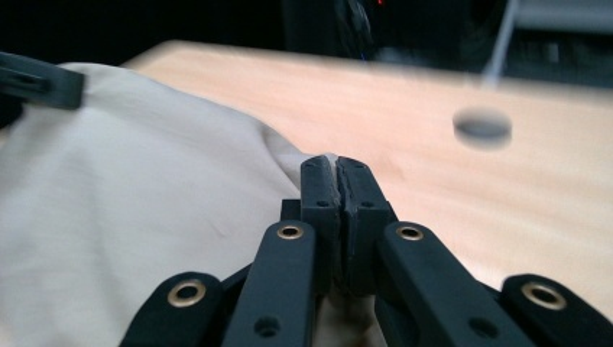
Estimate the distance from the camera to the point at (39,156). Reply in plain English.
7.2 inches, roughly.
Order the point at (467,168) and the point at (561,58) by distance to the camera: which is closest? Reply in plain English.
Looks like the point at (467,168).
What distance separates the point at (561,58) from the point at (311,210)? Reply in plain English.
Around 80.6 inches.
quick check: the point at (444,158) or the point at (311,210) closer to cam? Reply in plain English.
The point at (311,210) is closest.
Range to the point at (553,273)? Reply in plain English.
Estimated at 7.2 inches.
camera to the point at (557,155) distance pls
Reply in plain English.
Roughly 9.7 inches from the viewpoint.
How far from the point at (444,158) is the point at (39,156)? Reply in plain English.
My estimate is 11.1 inches.
